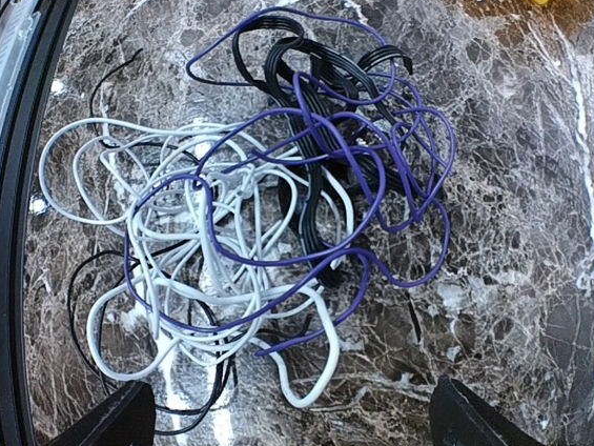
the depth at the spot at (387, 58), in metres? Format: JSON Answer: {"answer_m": 0.144}
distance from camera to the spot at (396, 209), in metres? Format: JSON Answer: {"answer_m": 0.155}
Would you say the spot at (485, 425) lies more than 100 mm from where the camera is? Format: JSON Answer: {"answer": false}
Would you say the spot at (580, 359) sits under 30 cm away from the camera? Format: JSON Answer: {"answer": true}
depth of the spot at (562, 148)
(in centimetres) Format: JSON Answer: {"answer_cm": 14.6}
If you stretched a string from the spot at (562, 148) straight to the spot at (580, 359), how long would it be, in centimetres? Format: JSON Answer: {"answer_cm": 10.2}
